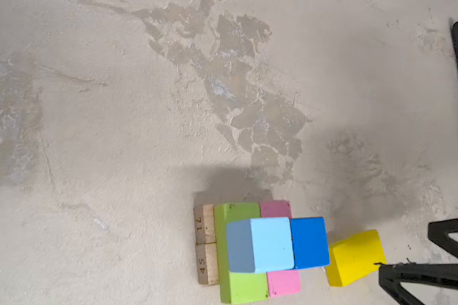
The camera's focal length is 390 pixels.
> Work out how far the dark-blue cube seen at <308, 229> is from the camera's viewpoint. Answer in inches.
Roughly 9.9 inches
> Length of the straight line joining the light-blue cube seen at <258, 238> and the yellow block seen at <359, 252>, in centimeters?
Roughly 14.2 centimeters
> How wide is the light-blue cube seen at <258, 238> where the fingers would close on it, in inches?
Roughly 1.6 inches
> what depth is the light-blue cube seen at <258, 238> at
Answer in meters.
Roughly 0.232 meters
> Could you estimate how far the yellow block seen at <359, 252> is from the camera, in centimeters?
Roughly 33.0 centimeters
